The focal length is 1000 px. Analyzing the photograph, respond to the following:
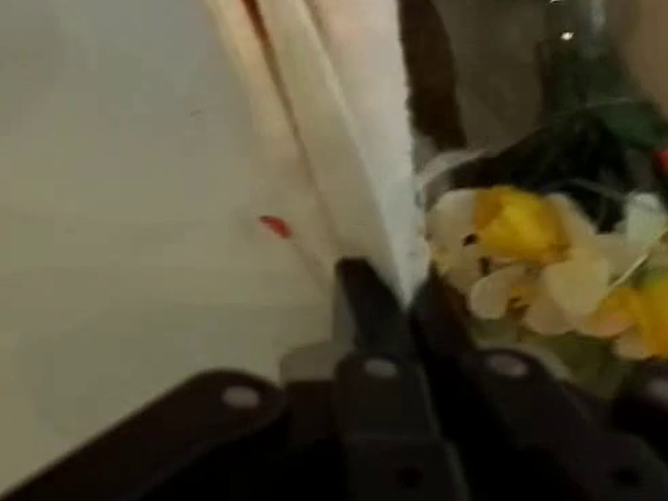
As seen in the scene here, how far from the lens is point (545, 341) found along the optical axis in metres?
0.738

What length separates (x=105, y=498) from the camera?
0.100 metres

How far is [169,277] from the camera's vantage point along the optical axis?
2.247ft

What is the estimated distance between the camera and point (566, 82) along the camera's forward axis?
2.634 ft

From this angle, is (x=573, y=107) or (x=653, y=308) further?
(x=573, y=107)

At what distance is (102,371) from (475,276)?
26.3 cm

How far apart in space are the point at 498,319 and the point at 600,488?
2.178 feet

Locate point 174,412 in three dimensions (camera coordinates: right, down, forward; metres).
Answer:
(-0.019, 0.019, 0.116)

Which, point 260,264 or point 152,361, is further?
point 260,264

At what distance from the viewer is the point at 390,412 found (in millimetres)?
120

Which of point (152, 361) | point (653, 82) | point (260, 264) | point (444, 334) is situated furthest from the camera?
point (653, 82)

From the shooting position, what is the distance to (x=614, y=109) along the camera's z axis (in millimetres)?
771

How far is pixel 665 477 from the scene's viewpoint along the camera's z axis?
10.4cm

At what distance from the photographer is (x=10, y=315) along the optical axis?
0.606 meters

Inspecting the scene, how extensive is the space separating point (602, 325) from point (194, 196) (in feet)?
0.958

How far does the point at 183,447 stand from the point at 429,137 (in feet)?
2.252

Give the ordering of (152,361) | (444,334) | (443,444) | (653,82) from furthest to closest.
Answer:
(653,82), (152,361), (444,334), (443,444)

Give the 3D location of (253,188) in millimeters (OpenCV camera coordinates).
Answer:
(-62, -48, 756)

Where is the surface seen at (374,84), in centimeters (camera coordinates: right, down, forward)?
(0.6, -2.6, 15.4)

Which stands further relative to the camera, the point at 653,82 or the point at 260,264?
the point at 653,82

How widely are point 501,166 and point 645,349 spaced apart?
17.6 cm

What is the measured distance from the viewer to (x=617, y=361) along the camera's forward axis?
725 millimetres

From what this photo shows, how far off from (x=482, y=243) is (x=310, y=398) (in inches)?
21.57
